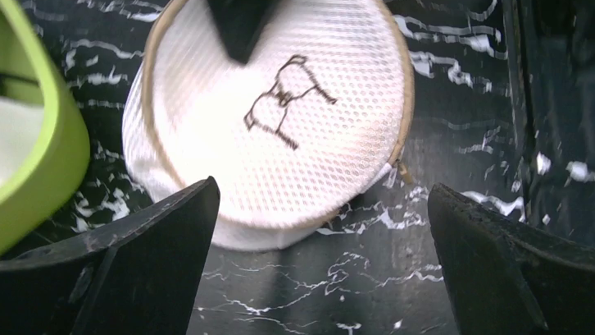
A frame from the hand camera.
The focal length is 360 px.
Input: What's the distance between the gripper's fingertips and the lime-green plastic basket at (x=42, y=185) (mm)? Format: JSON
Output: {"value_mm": 192}
